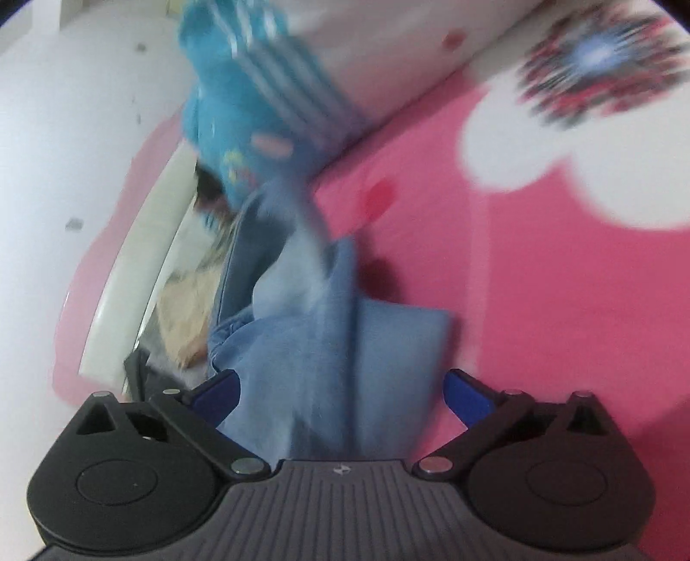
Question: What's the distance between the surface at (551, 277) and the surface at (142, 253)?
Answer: I'd say 127.0 centimeters.

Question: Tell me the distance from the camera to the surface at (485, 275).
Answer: I'd estimate 15.4 centimeters.

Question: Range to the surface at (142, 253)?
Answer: The surface at (142, 253) sits about 103.1 centimeters away.

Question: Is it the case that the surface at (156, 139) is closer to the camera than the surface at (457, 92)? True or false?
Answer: false

